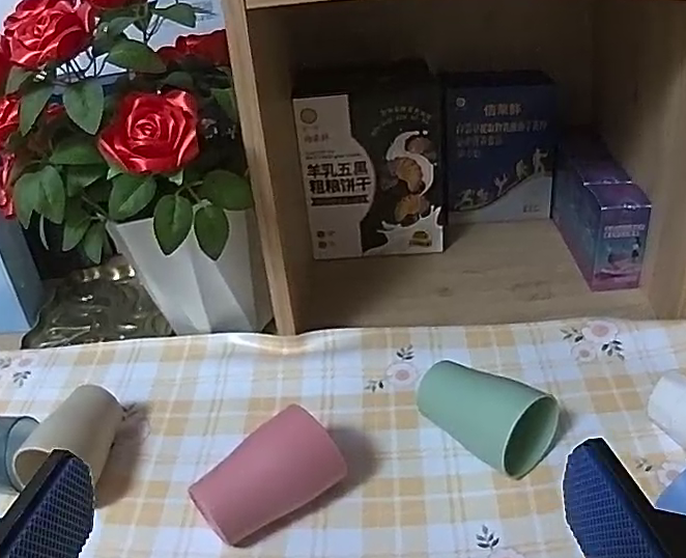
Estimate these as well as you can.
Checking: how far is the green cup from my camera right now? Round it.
47 centimeters.
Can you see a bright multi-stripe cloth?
No.
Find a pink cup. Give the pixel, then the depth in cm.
column 267, row 473, 45 centimeters
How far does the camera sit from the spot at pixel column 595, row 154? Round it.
80 centimeters.
